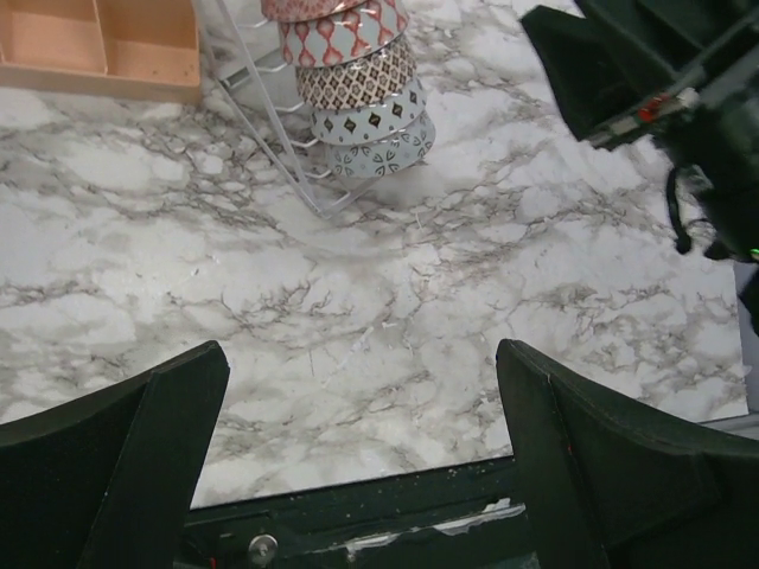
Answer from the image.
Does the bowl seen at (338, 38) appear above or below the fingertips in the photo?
Above.

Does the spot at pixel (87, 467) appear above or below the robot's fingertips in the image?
Below.

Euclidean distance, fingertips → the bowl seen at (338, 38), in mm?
299 mm.

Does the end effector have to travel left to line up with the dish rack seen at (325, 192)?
Yes.

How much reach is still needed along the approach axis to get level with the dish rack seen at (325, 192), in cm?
35.1 cm.

